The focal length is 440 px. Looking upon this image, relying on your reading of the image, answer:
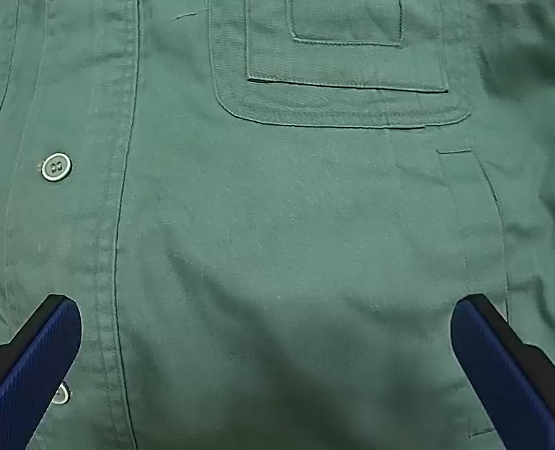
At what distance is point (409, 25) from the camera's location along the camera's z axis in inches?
8.00

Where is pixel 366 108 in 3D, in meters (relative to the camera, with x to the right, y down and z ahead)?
(0.043, -0.055, 0.202)

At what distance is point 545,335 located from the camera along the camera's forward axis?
0.182 m

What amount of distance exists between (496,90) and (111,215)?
200 mm

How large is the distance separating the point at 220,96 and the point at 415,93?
96 millimetres

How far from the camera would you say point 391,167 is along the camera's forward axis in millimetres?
194

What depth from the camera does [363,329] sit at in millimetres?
180

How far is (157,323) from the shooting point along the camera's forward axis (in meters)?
0.179

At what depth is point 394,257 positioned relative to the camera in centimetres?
18.3

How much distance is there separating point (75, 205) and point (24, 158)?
0.042 meters

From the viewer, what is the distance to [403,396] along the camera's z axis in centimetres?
18.3

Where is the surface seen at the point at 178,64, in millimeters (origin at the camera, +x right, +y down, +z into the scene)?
(-49, -78, 203)

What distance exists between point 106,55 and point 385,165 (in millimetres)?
149

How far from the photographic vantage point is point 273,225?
18.3 cm

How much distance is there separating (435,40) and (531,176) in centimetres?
8.6

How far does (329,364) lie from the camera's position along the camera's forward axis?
0.180m

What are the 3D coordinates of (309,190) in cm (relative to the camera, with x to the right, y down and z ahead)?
(1.4, -1.4, 18.7)

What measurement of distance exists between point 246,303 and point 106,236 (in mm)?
68
